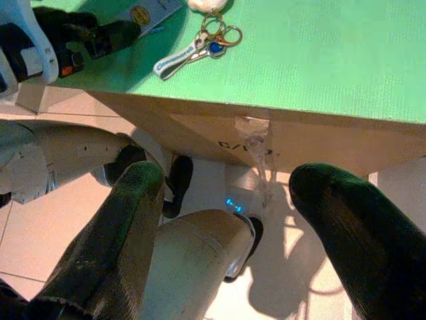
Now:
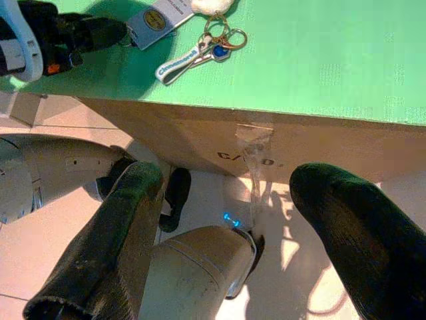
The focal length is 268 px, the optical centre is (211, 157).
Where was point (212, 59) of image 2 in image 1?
[208, 55]
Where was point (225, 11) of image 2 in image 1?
[221, 8]
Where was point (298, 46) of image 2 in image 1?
[294, 42]
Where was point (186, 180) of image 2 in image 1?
[188, 167]
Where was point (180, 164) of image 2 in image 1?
[182, 152]
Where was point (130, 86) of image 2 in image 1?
[130, 81]
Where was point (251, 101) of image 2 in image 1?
[247, 97]
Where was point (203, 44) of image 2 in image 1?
[199, 40]
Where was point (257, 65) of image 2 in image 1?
[254, 61]
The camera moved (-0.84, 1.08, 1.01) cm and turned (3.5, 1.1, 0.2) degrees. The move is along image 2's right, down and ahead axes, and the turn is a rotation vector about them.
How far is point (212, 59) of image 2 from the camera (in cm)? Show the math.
Same point in image 1: (208, 55)
Lens distortion: small
With the camera's turn undone = (208, 55) rotated by (-3.5, -1.1, -0.2) degrees = (203, 73)
Disparity in y = 73 − 59 = 14 px
Pixels from centre = 73 − 157 = -84 px
Depth = (focal length × move down − pixels from centre × move ahead) / disparity = (268 × 1.08 − (-84) × 1.01) / 14 = (289.44 − (-84.84)) / 14 = 374.28 / 14 = 26.7 cm
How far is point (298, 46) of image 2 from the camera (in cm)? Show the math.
Same point in image 1: (294, 42)
Lens distortion: small
With the camera's turn undone = (294, 42) rotated by (-3.5, -1.1, -0.2) degrees = (286, 61)
Disparity in y = 61 − 46 = 15 px
Pixels from centre = 61 − 157 = -96 px
Depth = (focal length × move down − pixels from centre × move ahead) / disparity = (268 × 1.08 − (-96) × 1.01) / 15 = (289.44 − (-96.96)) / 15 = 386.4 / 15 = 25.8 cm
